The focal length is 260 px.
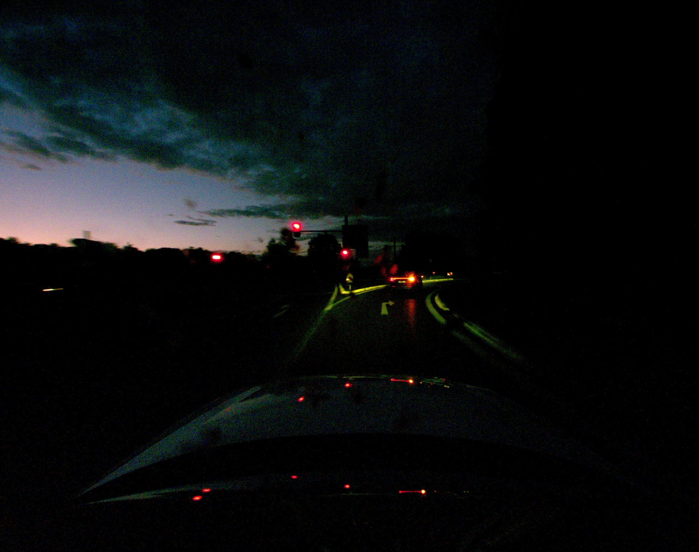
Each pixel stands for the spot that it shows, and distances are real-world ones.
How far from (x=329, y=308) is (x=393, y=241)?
3614 cm

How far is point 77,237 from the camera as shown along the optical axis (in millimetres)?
27944

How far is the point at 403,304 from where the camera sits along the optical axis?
42.2 ft

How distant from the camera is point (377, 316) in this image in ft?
31.5

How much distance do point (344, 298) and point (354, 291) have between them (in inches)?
161

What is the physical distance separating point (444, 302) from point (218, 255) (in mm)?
59786

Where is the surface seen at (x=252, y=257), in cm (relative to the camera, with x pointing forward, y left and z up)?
(6025, 2357, 388)

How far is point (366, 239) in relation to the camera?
1024 inches

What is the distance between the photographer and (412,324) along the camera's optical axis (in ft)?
25.8

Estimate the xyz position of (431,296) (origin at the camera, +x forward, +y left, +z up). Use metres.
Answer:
(16.30, -4.78, -1.37)

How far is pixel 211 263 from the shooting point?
56747mm

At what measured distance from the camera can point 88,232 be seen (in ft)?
96.6

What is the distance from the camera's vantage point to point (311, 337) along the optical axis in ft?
21.4

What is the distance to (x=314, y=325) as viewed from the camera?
25.7ft

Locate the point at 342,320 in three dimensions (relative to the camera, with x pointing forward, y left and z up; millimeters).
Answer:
(8585, 393, -1507)

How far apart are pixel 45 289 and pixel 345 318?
4114cm

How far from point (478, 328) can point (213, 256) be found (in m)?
62.6
